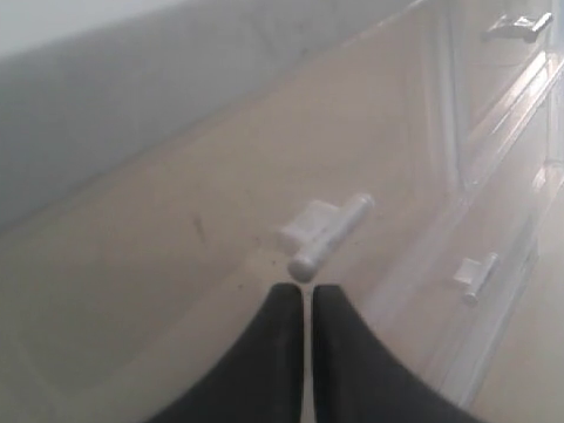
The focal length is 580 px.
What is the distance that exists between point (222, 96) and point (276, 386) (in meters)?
0.043

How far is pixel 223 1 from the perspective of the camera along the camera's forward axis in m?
0.085

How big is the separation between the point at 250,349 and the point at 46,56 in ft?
0.160

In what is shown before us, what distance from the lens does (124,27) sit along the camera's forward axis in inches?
2.86

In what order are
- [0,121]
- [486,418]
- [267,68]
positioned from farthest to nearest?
1. [486,418]
2. [267,68]
3. [0,121]

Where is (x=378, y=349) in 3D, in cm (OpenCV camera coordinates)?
(1.4, 2.1, 8.6)

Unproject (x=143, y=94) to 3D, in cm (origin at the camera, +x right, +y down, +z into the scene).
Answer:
(-1.8, -1.5, 7.7)

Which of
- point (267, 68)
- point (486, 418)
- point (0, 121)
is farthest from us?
point (486, 418)

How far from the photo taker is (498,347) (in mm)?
355

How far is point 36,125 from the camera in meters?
0.067

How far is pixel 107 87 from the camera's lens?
0.072 meters

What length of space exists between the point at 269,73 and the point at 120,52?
2.9 cm

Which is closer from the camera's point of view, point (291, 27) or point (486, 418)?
point (291, 27)

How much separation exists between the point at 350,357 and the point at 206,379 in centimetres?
2.0

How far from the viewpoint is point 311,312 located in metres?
0.102

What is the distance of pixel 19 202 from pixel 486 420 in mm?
306

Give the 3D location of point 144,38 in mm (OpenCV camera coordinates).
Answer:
(-18, -22, 75)

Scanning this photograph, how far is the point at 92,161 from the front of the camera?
0.242ft

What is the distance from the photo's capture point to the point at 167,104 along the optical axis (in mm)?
80

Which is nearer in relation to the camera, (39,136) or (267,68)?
(39,136)

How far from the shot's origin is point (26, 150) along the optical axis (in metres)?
0.067

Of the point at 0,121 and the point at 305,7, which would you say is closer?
the point at 0,121
